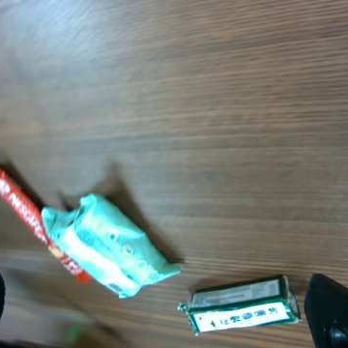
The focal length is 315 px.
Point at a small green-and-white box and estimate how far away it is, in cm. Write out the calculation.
Position in the image: (243, 303)
Edge pixels: (235, 284), (240, 326)
Size in pixels = √((240 − 235)² + (326 − 284)²) = 42 px
Real size ≈ 3.6 cm
Depth = focal length × real size / size in pixels = 315 × 3.6 / 42 = 27.0 cm
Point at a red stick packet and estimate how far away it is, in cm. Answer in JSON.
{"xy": [30, 221], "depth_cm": 31.3}
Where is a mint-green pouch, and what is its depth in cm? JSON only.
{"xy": [104, 244], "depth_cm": 26.9}
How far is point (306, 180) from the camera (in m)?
0.226
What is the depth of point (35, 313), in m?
0.426
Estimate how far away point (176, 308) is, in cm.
34.0
